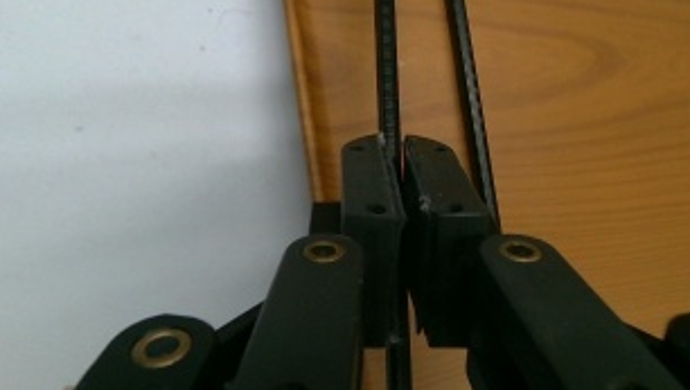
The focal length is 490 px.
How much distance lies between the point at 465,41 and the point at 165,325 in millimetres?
125

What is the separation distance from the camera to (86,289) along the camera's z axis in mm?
112

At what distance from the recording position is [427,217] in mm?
78

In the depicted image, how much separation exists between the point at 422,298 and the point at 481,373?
14 millimetres

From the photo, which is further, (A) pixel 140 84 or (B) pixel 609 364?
(A) pixel 140 84

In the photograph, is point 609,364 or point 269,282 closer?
point 609,364

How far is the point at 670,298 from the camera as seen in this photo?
0.14 metres

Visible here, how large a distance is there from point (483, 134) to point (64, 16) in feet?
0.39

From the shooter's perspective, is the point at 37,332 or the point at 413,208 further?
the point at 37,332

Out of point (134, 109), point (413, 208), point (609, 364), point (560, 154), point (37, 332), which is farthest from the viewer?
point (560, 154)

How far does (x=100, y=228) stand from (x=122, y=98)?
3.5 cm

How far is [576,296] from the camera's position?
2.45 inches

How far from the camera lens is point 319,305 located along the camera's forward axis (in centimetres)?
6.2

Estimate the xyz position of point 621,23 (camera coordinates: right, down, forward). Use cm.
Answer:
(10.1, -6.3, 17.3)

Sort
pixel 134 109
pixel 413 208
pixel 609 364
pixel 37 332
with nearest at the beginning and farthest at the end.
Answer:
1. pixel 609 364
2. pixel 413 208
3. pixel 37 332
4. pixel 134 109

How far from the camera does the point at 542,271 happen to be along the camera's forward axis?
68 millimetres

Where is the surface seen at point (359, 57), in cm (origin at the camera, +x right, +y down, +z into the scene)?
(0.4, -4.0, 14.2)

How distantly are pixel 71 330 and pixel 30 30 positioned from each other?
0.08m

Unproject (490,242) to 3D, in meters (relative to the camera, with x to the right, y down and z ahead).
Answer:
(0.022, 0.007, 0.074)

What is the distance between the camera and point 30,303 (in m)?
0.11

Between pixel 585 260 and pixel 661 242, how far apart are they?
0.100 feet

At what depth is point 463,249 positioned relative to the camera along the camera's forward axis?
0.08 m

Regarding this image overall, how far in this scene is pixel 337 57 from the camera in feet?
0.46
